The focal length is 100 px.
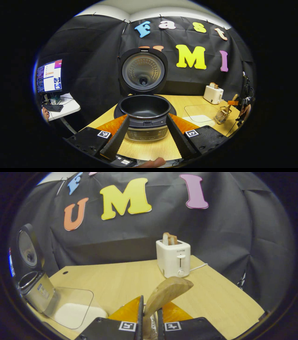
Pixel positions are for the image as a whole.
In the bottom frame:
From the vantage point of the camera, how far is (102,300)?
29.9 centimetres

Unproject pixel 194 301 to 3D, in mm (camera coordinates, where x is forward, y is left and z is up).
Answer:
(252, -149, -171)

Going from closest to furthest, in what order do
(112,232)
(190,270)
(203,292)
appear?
(203,292) < (190,270) < (112,232)

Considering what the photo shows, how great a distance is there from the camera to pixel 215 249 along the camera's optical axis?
53.9 cm

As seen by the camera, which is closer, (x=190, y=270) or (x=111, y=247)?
(x=190, y=270)

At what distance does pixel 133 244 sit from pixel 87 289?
419 mm

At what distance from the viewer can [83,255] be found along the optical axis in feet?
2.22

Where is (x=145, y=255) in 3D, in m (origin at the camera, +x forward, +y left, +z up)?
(0.647, 0.026, 0.007)

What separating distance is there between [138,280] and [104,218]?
1.714 ft

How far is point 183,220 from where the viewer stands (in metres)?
0.52

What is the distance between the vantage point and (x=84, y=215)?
0.57 m

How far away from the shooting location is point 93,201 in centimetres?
53.5

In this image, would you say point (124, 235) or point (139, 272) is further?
point (124, 235)

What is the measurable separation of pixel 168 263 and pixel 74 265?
0.90 m

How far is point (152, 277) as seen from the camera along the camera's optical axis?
0.46m

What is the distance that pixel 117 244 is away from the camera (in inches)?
24.56

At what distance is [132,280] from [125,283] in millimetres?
42
